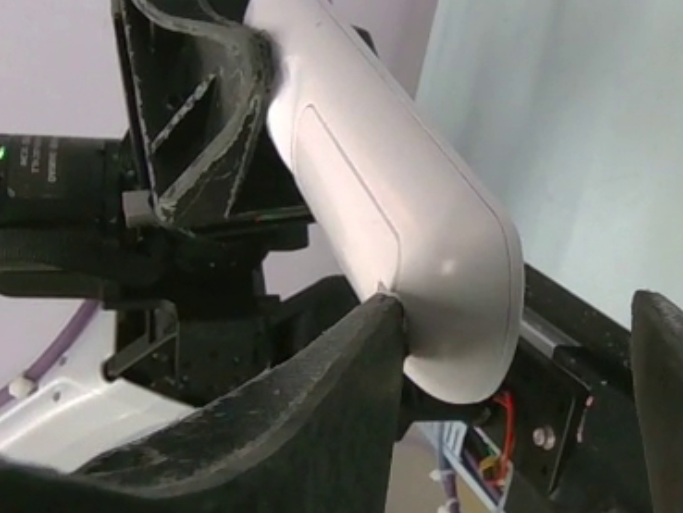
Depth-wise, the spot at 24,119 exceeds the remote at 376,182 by fifty-four centimetres.
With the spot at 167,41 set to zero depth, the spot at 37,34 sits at forty-one centimetres.
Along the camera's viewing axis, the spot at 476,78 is sixty-one centimetres out.
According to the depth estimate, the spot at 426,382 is sixteen centimetres from the camera.
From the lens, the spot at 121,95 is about seventy-one centimetres away.
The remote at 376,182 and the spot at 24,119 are sixty centimetres apart.
